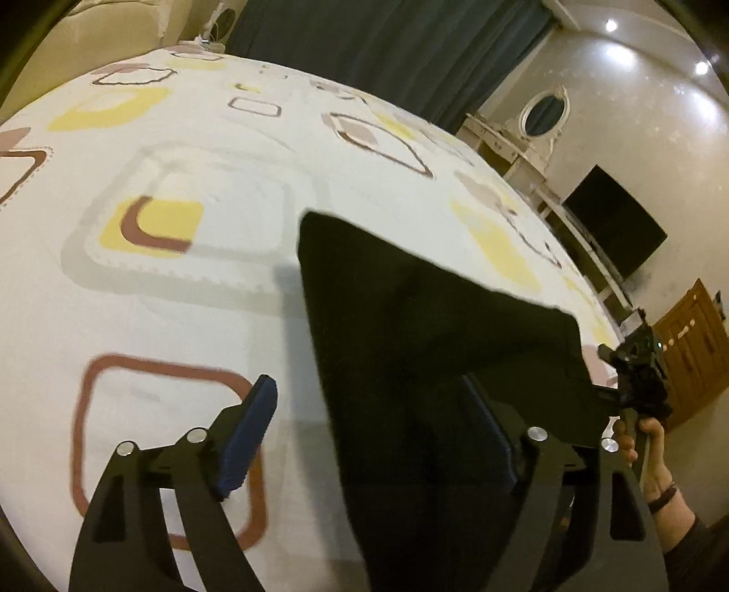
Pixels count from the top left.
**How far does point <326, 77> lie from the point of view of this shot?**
Close to 200.8 centimetres.

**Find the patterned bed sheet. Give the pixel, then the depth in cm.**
<182, 283>, 15.2 centimetres

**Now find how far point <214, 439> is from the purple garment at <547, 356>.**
I can't find the purple garment in this picture.

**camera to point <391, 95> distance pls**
I'd estimate 231.1 centimetres.

